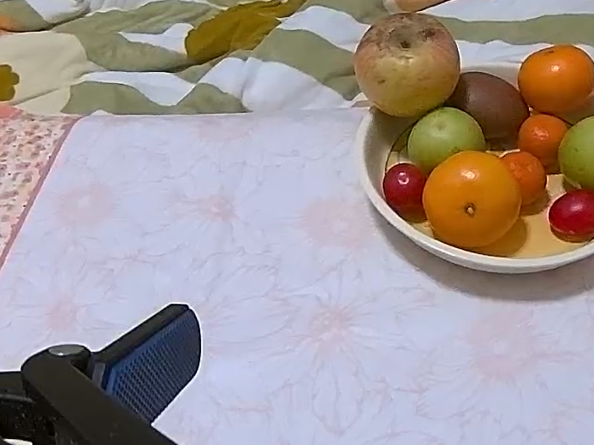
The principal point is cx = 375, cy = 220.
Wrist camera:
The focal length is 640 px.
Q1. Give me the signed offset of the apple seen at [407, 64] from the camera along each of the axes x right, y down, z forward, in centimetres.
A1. 0.9, -6.2, 41.1

